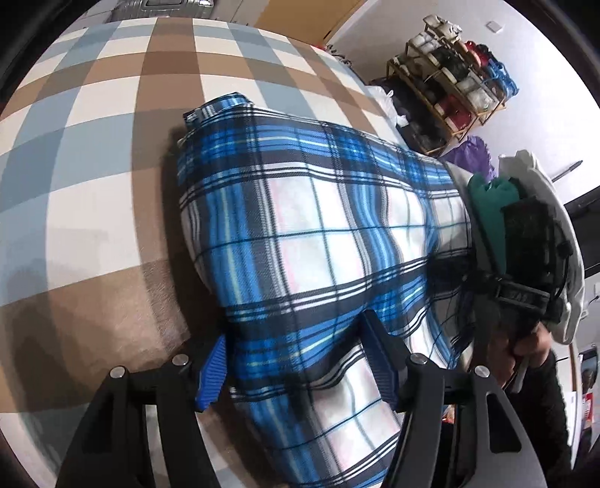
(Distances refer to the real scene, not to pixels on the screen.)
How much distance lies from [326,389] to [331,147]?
0.124 meters

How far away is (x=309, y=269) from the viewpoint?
0.094 metres

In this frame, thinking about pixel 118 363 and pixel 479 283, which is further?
pixel 479 283

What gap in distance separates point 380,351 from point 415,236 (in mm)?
97

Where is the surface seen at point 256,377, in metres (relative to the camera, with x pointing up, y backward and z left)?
(-0.050, -0.088, 0.018)

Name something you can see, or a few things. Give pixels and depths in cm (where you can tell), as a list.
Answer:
- plaid garment [300, 225]: 9.4 cm
- wooden shoe rack [455, 94]: 79.6 cm
- white wall [540, 49]
- checked bedcover [93, 158]

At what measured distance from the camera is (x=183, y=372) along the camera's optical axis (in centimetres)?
6.6

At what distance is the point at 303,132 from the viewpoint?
0.360ft

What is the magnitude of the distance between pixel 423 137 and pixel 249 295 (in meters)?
1.345

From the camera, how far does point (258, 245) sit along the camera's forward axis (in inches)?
3.41

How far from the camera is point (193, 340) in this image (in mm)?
87

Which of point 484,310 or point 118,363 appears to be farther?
point 484,310

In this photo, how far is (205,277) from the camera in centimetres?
8.7

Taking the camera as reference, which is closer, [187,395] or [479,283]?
[187,395]

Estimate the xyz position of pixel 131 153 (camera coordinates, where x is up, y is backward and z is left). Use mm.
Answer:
(57, -94, 92)

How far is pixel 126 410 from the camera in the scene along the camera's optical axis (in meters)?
0.046

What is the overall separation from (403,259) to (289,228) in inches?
3.28

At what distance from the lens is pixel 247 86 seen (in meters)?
0.156
